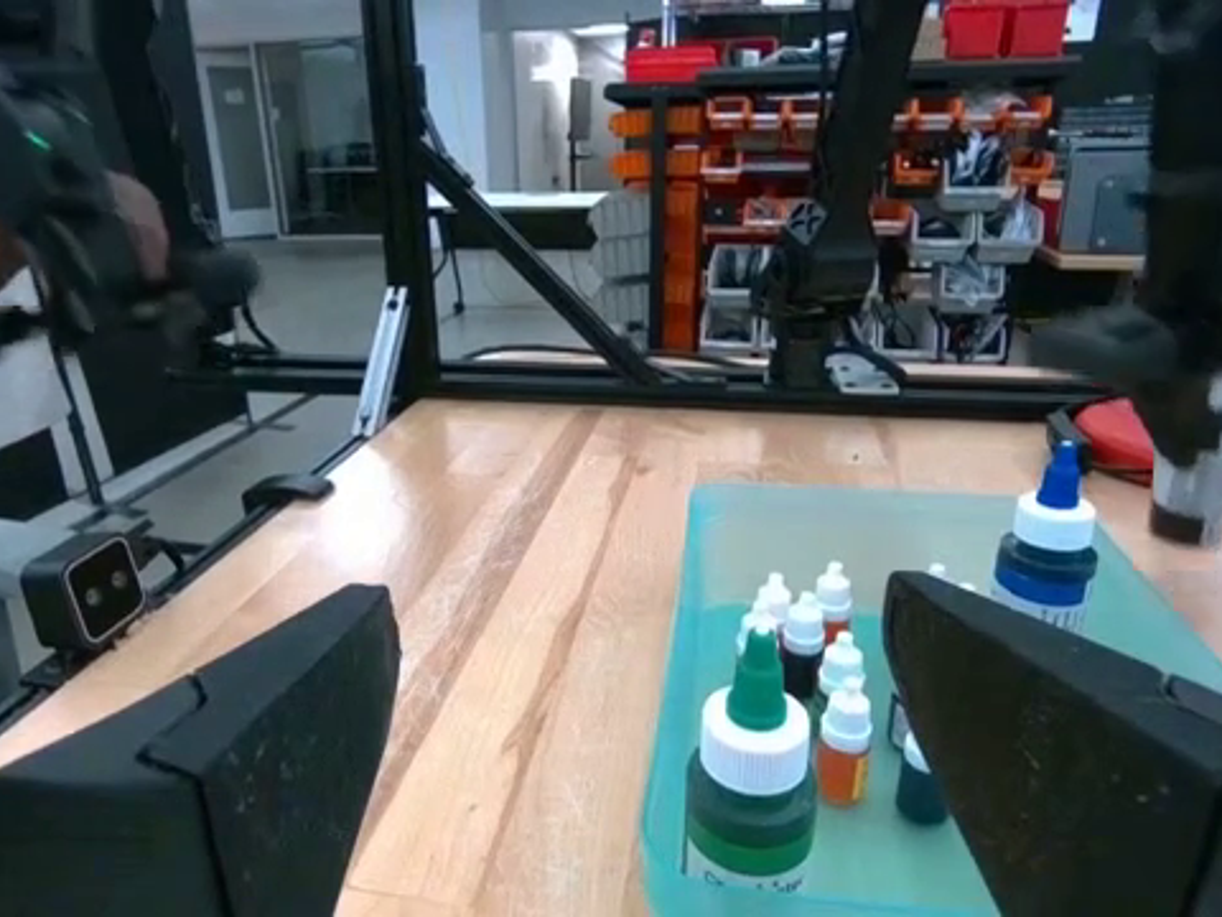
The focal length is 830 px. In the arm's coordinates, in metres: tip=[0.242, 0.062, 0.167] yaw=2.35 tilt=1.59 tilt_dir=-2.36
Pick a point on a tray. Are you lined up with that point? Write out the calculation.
Tray: pixel (894, 867)
Where the gripper would land if lowered straight down: below the picture
Offset right in the picture ≈ 0.095 m
Offset up in the picture ≈ 0.121 m
Picture right, in the arm's axes = (cos(yaw), sin(yaw)) = (cos(2.35), sin(2.35)) = (-0.703, 0.711)
Picture up, in the arm's axes = (-sin(yaw), cos(yaw)) = (-0.711, -0.703)
Move = offset right * picture right + offset up * picture up = 0.095 * (-0.703, 0.711) + 0.121 * (-0.711, -0.703) = (-0.153, -0.018) m
Goal = tip + move = (0.242, 0.062) + (-0.153, -0.018) = (0.089, 0.044) m
Length of the move = sqrt((-0.153)^2 + (-0.018)^2) = 0.154 m
Lined up (within 0.02 m)? 0.154 >= 0.02, so no
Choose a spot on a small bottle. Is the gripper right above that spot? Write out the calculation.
Small bottle: pixel (849, 717)
Where the gripper would land if lowered straight down: below the picture
Offset right in the picture ≈ 0.085 m
Offset up in the picture ≈ 0.148 m
Picture right, in the arm's axes = (cos(yaw), sin(yaw)) = (cos(2.35), sin(2.35)) = (-0.703, 0.711)
Picture up, in the arm's axes = (-sin(yaw), cos(yaw)) = (-0.711, -0.703)
Move = offset right * picture right + offset up * picture up = 0.085 * (-0.703, 0.711) + 0.148 * (-0.711, -0.703) = (-0.165, -0.044) m
Goal = tip + move = (0.242, 0.062) + (-0.165, -0.044) = (0.077, 0.018) m
Length of the move = sqrt((-0.165)^2 + (-0.044)^2) = 0.171 m
Lined up (within 0.02 m)? 0.171 >= 0.02, so no
